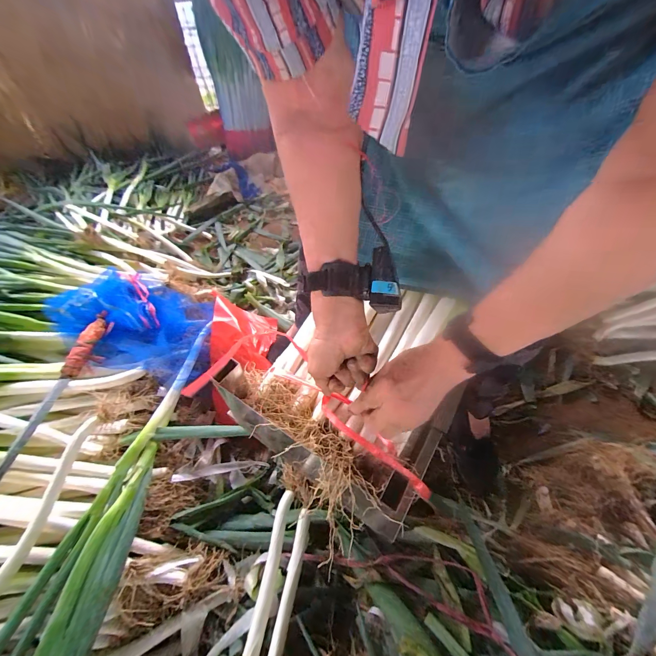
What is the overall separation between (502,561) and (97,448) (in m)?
0.793

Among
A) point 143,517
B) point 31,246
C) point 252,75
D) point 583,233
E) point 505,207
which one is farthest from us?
point 252,75

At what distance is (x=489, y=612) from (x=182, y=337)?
0.790 m

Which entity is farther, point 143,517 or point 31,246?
point 31,246

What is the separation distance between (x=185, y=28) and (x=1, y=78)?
0.907 m

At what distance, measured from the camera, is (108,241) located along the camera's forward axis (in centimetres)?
105.1

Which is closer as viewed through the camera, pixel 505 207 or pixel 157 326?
pixel 505 207

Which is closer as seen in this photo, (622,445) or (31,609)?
(31,609)

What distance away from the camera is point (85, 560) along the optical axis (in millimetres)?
467

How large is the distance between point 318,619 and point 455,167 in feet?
2.548

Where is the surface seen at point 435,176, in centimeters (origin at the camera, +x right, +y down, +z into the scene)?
(14.0, -19.7, 38.2)

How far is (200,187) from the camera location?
5.332 ft

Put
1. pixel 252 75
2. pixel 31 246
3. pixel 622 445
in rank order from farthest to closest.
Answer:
1. pixel 252 75
2. pixel 31 246
3. pixel 622 445

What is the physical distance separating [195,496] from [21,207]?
1.577 m

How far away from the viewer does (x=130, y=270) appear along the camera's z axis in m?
1.049

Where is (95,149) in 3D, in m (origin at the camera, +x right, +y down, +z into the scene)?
(-1.264, -0.967, 1.594)

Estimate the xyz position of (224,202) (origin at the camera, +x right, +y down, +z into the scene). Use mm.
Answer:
(-505, -610, 1426)

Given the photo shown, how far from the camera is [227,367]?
0.419 metres

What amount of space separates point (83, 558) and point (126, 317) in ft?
1.590

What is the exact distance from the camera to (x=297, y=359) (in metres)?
0.461

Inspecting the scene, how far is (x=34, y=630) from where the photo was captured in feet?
1.487

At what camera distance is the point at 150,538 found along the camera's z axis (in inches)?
21.38

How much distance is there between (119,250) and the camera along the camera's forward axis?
1.071 m
